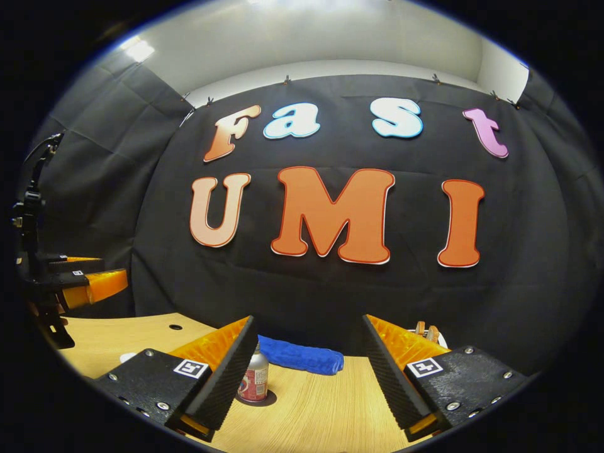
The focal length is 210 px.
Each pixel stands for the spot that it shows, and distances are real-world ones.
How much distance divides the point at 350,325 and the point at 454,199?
1.651 ft

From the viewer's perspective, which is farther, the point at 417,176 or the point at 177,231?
the point at 177,231

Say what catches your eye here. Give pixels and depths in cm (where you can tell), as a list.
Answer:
- folded blue cloth (299, 356): 44.5 cm
- dark coaster (270, 399)

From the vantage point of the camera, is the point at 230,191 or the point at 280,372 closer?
the point at 280,372

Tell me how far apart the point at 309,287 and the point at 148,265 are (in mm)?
673

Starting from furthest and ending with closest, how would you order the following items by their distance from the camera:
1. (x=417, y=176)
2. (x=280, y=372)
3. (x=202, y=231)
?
(x=202, y=231) > (x=417, y=176) > (x=280, y=372)

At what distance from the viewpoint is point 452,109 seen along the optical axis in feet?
1.657

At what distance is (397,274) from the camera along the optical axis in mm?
471

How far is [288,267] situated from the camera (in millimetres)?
549

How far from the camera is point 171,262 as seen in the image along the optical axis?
65.9 cm

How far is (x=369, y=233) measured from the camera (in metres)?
0.506

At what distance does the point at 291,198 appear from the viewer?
583mm

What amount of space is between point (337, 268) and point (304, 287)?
0.110 m

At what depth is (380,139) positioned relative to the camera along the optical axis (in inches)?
22.54

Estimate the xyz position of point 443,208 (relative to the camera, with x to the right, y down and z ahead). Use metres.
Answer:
(0.395, -0.060, 0.459)

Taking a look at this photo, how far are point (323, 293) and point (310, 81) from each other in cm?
108.3

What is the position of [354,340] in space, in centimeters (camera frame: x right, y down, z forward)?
(15.1, 37.6, 48.3)

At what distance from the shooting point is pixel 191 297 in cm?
61.8
